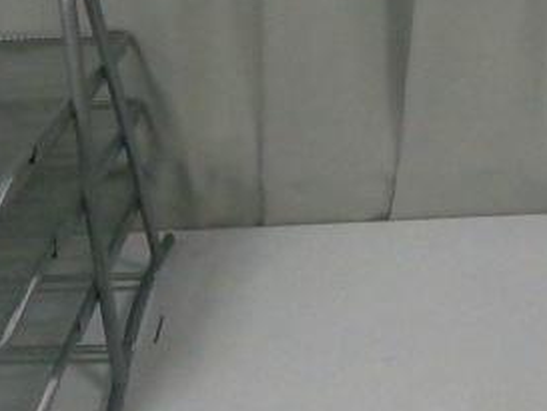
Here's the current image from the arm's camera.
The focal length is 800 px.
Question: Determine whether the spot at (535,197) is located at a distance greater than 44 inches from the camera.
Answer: Nope.

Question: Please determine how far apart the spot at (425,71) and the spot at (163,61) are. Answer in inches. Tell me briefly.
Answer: 8.4 inches

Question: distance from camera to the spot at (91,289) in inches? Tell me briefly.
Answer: Approximately 20.1 inches.

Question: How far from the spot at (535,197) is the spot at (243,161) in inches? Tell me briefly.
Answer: ~10.7 inches

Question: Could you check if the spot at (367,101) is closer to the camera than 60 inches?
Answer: Yep.

